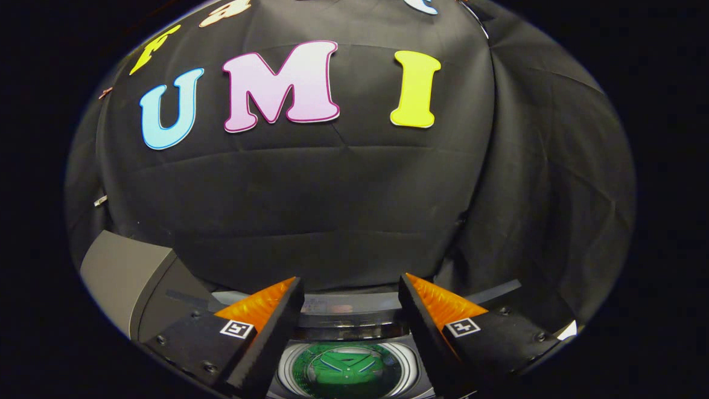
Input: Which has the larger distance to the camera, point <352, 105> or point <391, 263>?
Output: point <391, 263>
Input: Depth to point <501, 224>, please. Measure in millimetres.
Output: 577 mm
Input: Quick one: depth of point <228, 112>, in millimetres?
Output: 448 mm
